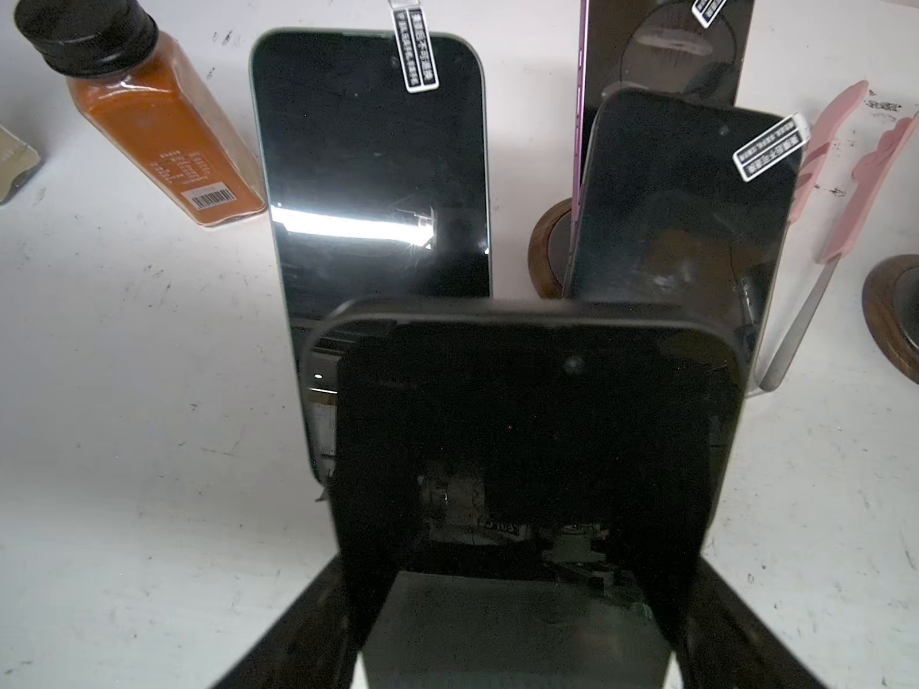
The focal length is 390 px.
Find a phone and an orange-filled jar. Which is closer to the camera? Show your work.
Phone: pixel (679, 237), depth: about 13.3 cm
Orange-filled jar: pixel (143, 96), depth: about 17.2 cm
Compare the depths: 13.3 < 17.2
Closer to the camera: phone
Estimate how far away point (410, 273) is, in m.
0.135
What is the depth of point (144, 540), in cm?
18.3
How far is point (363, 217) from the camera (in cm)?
12.9
